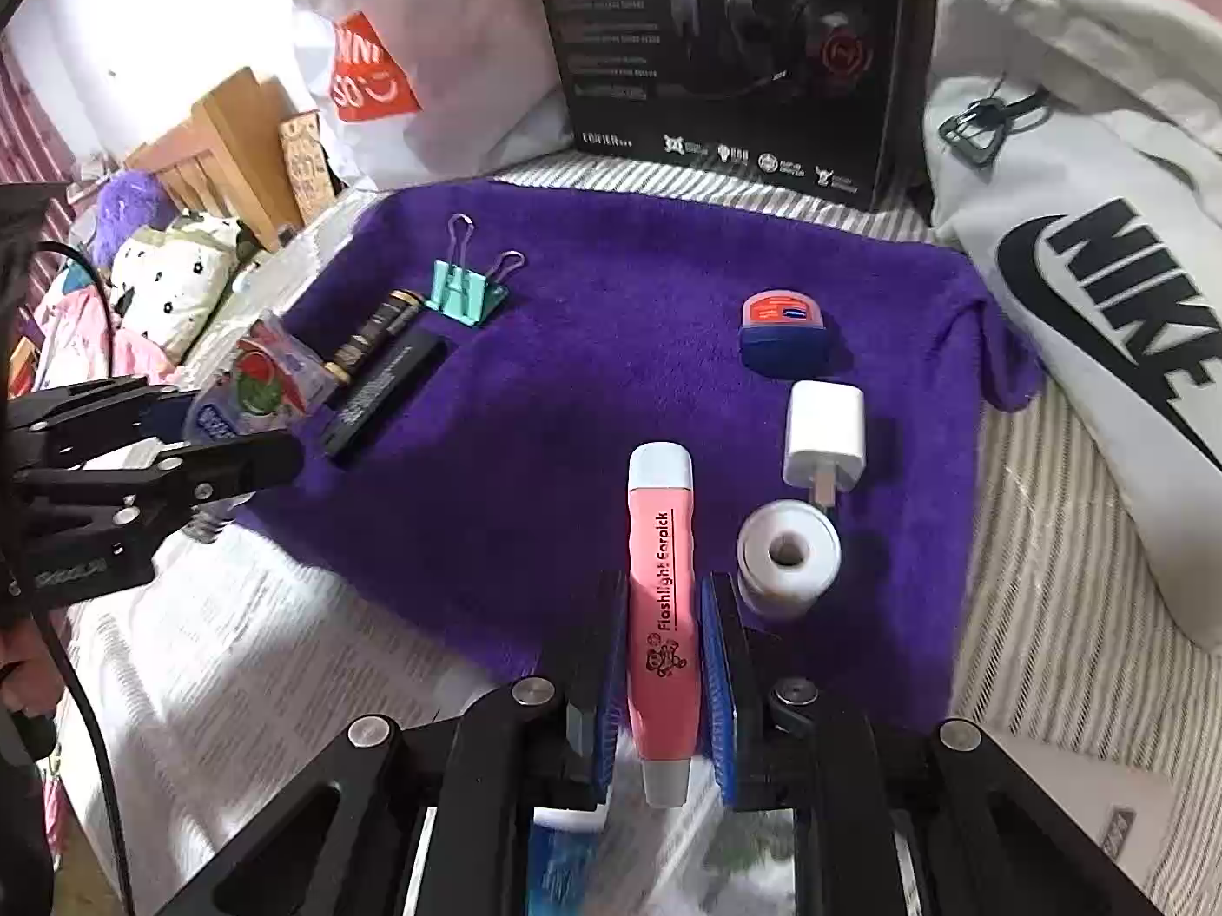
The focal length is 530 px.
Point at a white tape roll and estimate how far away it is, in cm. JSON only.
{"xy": [790, 545], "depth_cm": 15.3}
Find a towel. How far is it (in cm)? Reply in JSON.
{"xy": [481, 514], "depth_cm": 19.8}
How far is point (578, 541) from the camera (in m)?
0.189
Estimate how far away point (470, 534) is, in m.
0.194
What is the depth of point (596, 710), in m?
0.073
